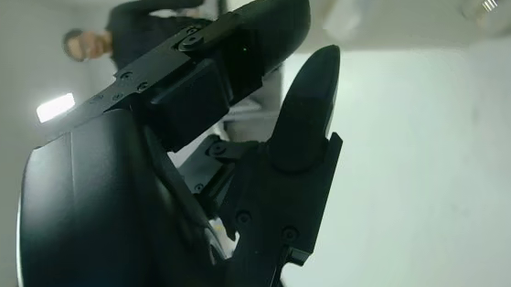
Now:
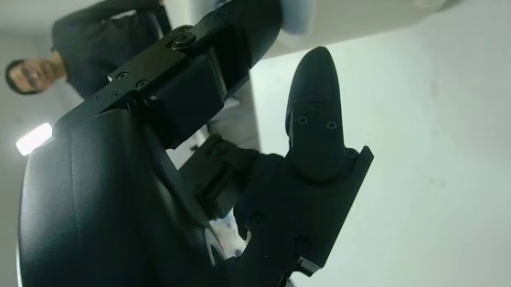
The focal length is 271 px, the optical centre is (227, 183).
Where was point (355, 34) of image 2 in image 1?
[410, 44]
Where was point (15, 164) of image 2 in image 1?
[31, 129]
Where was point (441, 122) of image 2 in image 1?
[477, 150]
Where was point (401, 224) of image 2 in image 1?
[415, 247]
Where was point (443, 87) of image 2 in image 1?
[486, 114]
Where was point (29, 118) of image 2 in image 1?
[55, 87]
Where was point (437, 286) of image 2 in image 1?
out of view
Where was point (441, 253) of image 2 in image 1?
[453, 282]
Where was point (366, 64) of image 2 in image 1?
[408, 81]
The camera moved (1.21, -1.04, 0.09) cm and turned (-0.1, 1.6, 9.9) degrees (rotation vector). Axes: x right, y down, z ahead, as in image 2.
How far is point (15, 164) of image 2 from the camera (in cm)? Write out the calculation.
Same point in image 1: (31, 129)
Lens distortion: small
With the camera's turn undone = (31, 129) rotated by (0.1, -1.6, -9.9) degrees = (13, 163)
Disparity in x = 13 - 15 = -2 px, too small to triangulate
Depth ~ 252.9 cm
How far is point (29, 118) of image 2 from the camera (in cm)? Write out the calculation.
Same point in image 1: (55, 87)
Lens distortion: small
With the camera's turn undone = (55, 87) rotated by (0.1, -1.6, -9.9) degrees = (30, 117)
Disparity in x = 30 - 29 = 1 px, too small to triangulate
Depth ~ 274.0 cm
